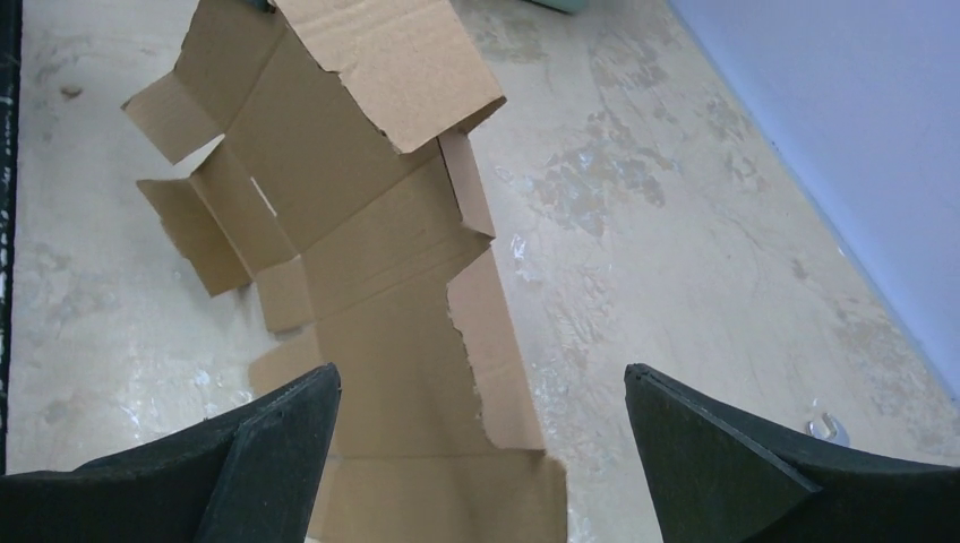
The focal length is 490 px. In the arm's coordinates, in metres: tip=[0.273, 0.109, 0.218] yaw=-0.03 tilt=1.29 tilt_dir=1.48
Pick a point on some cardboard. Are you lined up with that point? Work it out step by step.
Cardboard: pixel (328, 208)
Spot straight below the gripper: (413, 494)
Error right in the picture ≈ -0.068 m
Error up in the picture ≈ 0.133 m
Picture right, in the arm's axes = (cos(yaw), sin(yaw)) = (cos(-0.03), sin(-0.03)) = (1.000, -0.030)
Picture up, in the arm's axes = (-sin(yaw), cos(yaw)) = (0.030, 1.000)
Move = error right * picture right + error up * picture up = -0.068 * (1.000, -0.030) + 0.133 * (0.030, 1.000) = (-0.064, 0.135) m
New position = tip + move = (0.273, 0.109) + (-0.064, 0.135) = (0.209, 0.244) m
Length of the move = sqrt((-0.064)^2 + 0.135^2) = 0.149 m
Lined up (within 0.02 m)? 0.149 >= 0.02, so no
